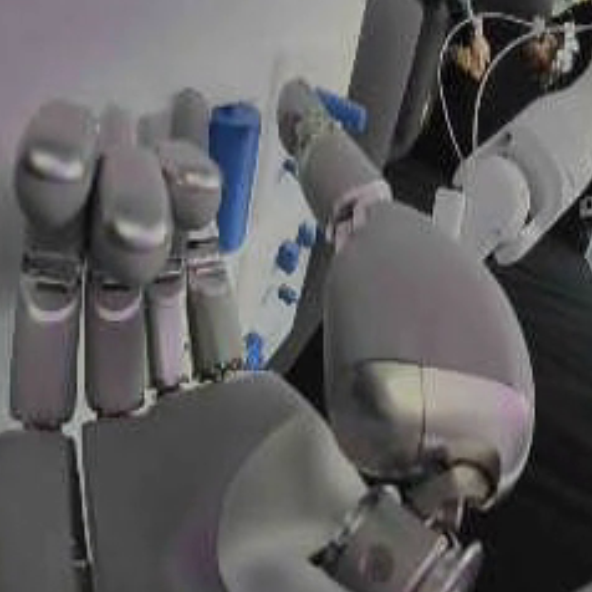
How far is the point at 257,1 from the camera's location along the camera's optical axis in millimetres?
139

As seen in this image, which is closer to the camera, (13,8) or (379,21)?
(13,8)

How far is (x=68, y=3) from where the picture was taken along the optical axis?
0.222 feet

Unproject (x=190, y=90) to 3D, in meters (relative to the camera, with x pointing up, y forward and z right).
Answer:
(0.072, 0.129, -0.046)

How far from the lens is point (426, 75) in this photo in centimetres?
120.8

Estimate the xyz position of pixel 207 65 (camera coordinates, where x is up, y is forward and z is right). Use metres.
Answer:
(0.083, 0.132, -0.040)

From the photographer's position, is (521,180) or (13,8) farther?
(521,180)

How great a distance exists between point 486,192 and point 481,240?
0.04m

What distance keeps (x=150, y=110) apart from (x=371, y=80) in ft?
1.05

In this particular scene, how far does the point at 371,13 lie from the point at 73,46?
0.30 m

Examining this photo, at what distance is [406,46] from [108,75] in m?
0.51

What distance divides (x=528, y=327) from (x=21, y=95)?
1.94 meters

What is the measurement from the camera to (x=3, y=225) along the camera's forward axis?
0.08 metres

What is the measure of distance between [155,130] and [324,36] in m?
0.15

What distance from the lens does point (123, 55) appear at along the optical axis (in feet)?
0.31

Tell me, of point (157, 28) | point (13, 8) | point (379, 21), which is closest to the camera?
point (13, 8)

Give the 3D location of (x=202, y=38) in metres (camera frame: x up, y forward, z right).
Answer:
(0.089, 0.122, -0.040)

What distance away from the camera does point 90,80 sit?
0.09 meters

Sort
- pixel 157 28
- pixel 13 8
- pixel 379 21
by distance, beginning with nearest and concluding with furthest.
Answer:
pixel 13 8, pixel 157 28, pixel 379 21

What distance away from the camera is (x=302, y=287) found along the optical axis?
456mm

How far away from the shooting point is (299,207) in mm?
303

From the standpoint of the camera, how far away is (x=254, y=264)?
27.0 centimetres
